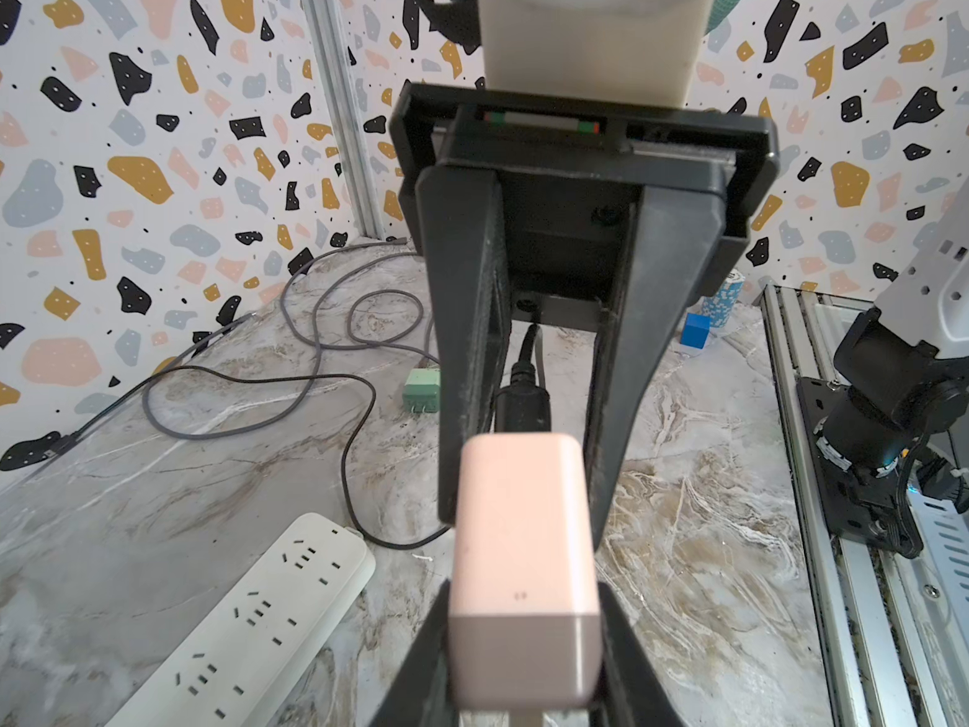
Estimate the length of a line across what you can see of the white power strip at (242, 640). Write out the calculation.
Actual span ≈ 7.8 cm
Opposite edges: (210, 611), (293, 686)
Apparent span = √((293 − 210)² + (686 − 611)²) = 112 px
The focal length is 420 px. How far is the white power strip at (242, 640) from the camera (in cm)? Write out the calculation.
Distance from the camera = focal length × actual span ÷ apparent span = 420 × 7.8 ÷ 112 = 29.2 cm
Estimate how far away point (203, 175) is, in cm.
52.8
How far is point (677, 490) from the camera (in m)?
0.404
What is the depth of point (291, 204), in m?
0.659
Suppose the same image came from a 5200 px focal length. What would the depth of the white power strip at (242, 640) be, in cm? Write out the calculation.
Distance from the camera = focal length × actual span ÷ apparent span = 5200 × 7.8 ÷ 112 = 362.1 cm
